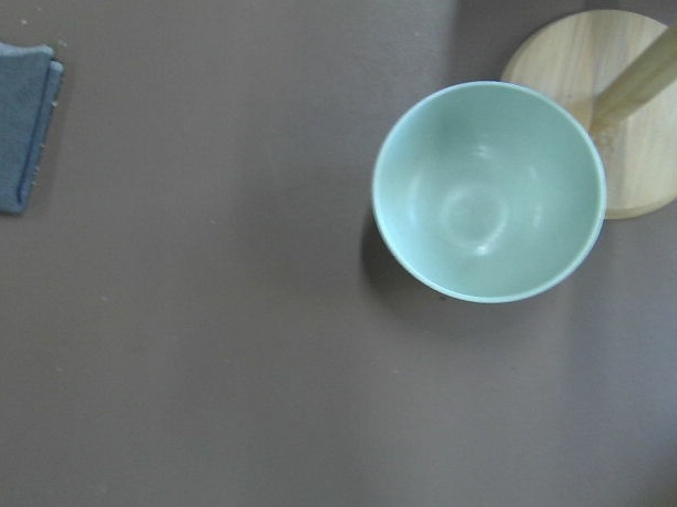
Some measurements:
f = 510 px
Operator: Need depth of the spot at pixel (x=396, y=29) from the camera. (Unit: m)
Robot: 0.376 meters.
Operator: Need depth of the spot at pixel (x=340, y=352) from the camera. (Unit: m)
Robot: 0.347 meters.
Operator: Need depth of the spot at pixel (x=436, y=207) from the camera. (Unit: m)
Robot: 0.354 meters.
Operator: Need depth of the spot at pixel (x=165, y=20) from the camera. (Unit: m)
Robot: 0.388 meters.
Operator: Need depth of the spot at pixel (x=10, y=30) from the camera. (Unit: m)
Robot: 0.393 meters.
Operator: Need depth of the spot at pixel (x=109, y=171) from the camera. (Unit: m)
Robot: 0.374 meters.
